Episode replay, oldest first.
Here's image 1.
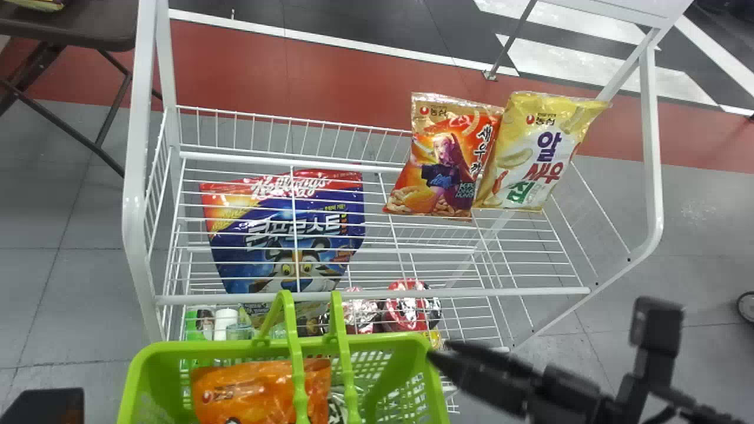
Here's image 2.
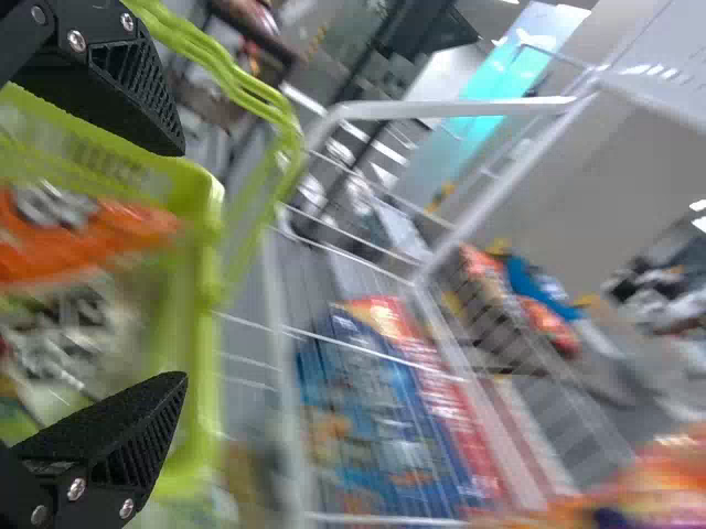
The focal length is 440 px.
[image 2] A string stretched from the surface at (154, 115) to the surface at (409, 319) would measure 464mm.
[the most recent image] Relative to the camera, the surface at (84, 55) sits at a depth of 103mm.
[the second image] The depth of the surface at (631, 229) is 2079mm.
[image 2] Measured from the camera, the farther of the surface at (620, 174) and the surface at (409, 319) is the surface at (620, 174).
